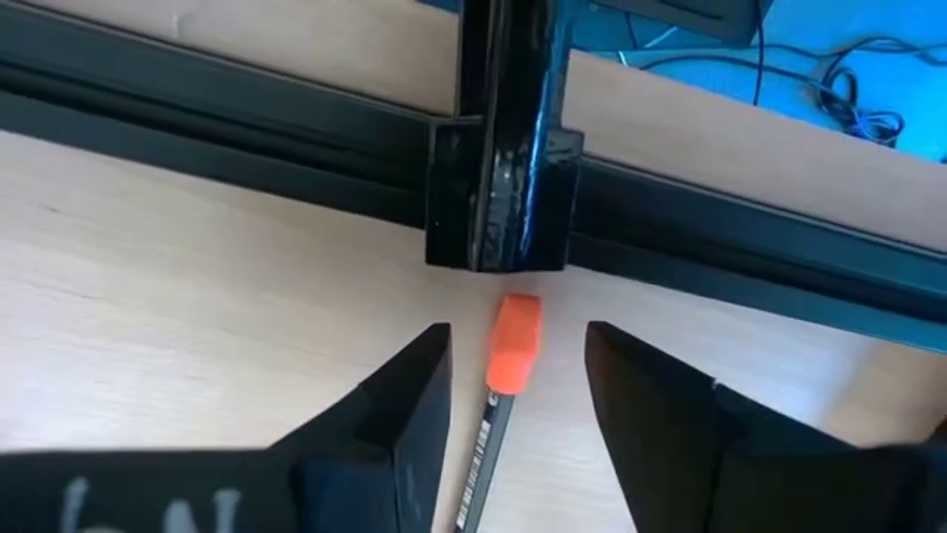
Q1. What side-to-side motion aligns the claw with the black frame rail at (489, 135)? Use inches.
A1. Left 0.3 inches.

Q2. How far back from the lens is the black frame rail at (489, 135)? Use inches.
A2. 2.8 inches.

